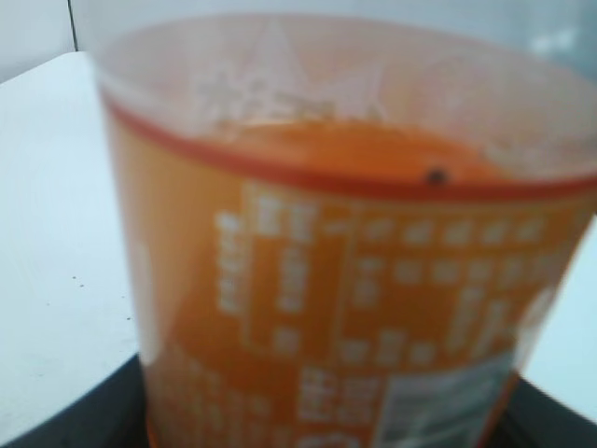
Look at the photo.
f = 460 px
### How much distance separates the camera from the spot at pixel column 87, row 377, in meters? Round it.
0.20 meters

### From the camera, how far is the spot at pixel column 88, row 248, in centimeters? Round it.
27 centimeters

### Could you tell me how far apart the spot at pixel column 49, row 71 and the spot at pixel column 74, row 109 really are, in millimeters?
129 millimeters

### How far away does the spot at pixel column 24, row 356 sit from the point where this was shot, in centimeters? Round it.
20 centimeters

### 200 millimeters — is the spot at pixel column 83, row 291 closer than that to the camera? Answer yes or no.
no

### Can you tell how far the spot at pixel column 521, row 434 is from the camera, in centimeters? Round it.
7 centimeters

